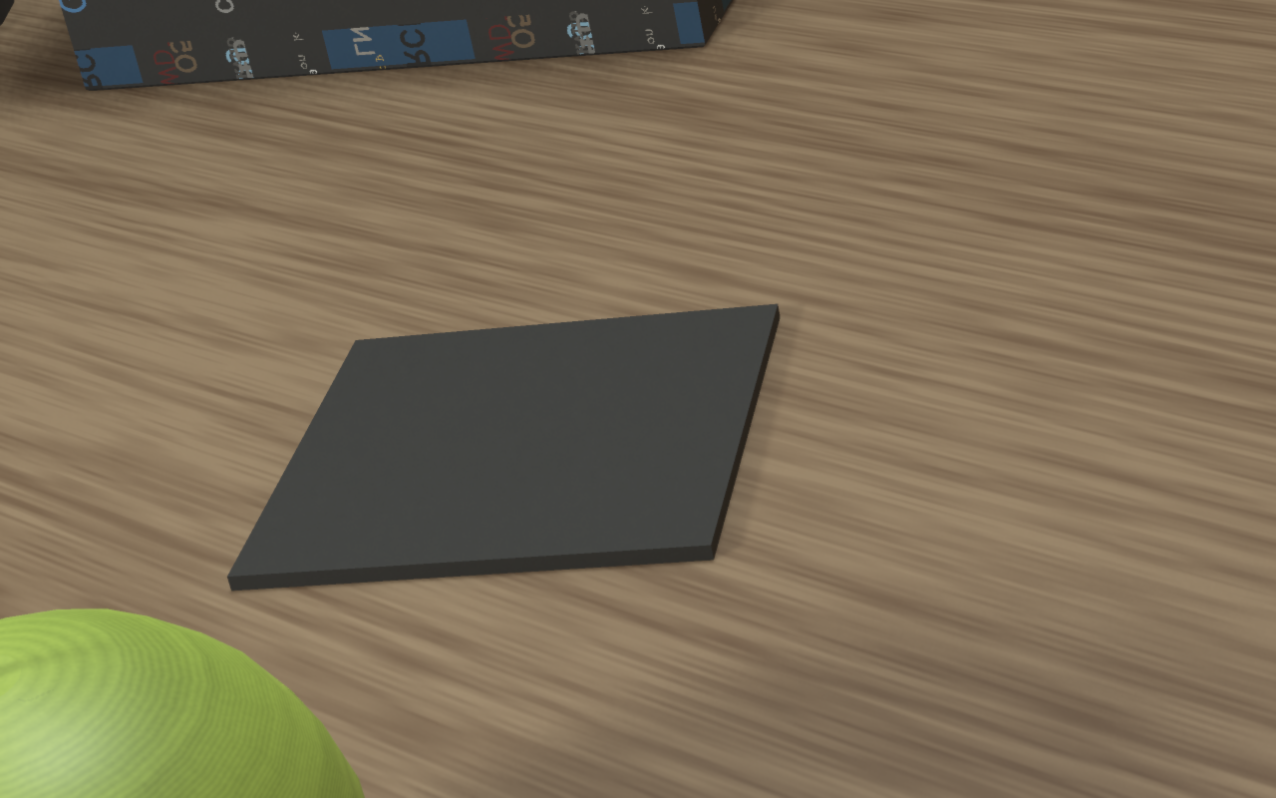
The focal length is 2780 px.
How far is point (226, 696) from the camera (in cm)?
32.6
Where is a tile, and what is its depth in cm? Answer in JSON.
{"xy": [518, 452], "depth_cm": 49.6}
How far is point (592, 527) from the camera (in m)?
0.47
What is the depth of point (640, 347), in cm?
52.3
